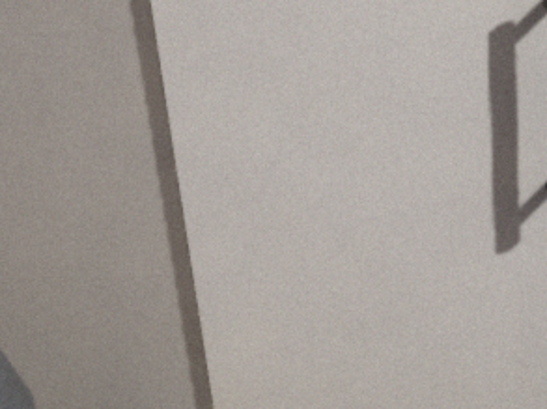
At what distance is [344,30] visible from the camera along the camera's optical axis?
0.526 m

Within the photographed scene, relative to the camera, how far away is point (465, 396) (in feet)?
1.904

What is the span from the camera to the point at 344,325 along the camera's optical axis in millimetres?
572

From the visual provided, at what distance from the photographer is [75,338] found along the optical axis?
639 millimetres

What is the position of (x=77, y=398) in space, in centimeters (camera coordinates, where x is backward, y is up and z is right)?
(-65.5, -14.4, -14.6)

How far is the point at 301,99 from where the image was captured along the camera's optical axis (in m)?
0.538

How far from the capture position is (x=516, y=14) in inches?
20.44

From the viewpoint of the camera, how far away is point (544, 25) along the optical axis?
1.705 ft

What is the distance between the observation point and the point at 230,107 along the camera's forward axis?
0.541 meters

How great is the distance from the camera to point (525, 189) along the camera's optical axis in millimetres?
544
